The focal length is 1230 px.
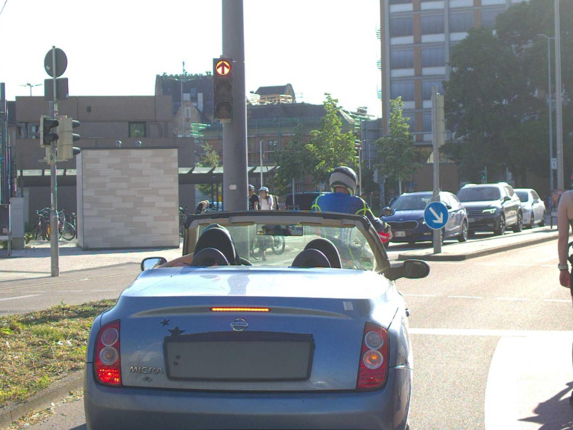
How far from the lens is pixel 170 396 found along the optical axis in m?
5.79

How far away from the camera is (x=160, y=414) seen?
18.9ft

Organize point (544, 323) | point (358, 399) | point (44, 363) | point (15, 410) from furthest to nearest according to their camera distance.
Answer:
point (544, 323) → point (44, 363) → point (15, 410) → point (358, 399)

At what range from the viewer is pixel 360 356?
5.82m

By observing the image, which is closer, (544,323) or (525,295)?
(544,323)

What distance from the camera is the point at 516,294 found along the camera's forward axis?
18.2 metres

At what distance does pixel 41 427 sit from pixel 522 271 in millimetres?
16024

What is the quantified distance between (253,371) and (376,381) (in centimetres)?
59

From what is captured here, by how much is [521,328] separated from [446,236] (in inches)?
714

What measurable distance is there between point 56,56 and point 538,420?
18.1 m

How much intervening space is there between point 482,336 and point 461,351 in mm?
1267

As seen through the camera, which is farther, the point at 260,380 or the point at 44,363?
the point at 44,363

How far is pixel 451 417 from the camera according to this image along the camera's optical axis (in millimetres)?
8506

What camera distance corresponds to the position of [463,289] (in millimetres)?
18973

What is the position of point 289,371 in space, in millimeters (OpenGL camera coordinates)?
(13, -745, -5873)

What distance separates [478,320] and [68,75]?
41.6ft

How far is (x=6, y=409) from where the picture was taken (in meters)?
7.93

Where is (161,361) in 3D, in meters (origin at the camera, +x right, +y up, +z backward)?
(-0.59, -0.68, -5.80)

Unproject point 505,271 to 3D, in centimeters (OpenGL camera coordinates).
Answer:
(407, -104, -2281)

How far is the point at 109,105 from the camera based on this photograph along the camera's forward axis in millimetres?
71922

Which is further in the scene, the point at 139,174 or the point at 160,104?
the point at 160,104

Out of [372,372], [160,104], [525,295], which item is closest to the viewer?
[372,372]

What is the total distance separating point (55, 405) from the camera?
8.51 metres
